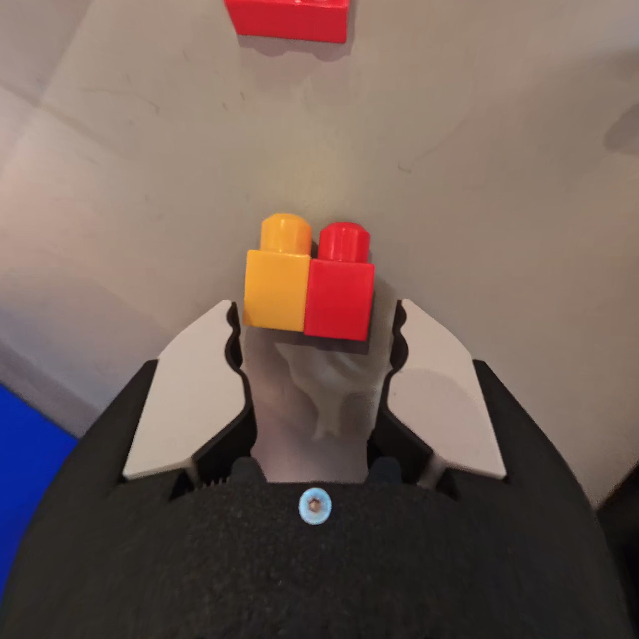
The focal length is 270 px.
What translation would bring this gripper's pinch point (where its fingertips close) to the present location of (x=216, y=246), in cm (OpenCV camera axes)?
(-6.2, -3.5, 2.0)

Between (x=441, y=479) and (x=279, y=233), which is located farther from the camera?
(x=279, y=233)

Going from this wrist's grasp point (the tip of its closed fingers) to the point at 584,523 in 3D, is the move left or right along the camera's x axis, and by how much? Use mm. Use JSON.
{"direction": "right", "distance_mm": 51}

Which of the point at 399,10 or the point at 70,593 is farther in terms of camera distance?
the point at 399,10

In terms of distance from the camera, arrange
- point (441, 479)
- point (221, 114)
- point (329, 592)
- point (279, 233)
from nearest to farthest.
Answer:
point (329, 592) → point (441, 479) → point (279, 233) → point (221, 114)

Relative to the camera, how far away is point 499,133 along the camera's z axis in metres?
0.148

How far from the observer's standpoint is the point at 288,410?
0.169 metres

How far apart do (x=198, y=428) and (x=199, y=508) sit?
0.83 inches

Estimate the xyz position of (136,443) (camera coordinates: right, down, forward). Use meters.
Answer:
(-0.043, 0.029, 0.063)

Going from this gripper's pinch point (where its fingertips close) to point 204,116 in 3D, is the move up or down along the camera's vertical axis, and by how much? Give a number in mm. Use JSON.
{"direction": "up", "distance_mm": 109}

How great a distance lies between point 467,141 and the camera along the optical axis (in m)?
0.149

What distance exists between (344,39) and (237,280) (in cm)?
14.5

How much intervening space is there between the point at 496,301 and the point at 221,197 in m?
0.173

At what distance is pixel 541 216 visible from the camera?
150 millimetres

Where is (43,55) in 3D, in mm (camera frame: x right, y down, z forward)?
(-164, -157, 159)

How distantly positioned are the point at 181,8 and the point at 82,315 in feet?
0.622

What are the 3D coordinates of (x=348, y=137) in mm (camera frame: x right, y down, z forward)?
(16, -104, 153)

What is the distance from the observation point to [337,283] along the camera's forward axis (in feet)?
0.419

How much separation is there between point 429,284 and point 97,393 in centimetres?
22.2

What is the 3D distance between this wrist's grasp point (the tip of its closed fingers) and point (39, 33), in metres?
0.230

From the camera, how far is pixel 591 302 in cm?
15.3

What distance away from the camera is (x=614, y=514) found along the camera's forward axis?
0.166 m

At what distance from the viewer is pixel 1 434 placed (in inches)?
5.89

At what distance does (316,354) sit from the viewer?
0.542 feet

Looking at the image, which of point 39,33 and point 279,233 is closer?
point 279,233

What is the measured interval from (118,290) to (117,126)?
0.320ft

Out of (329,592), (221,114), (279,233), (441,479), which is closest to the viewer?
(329,592)
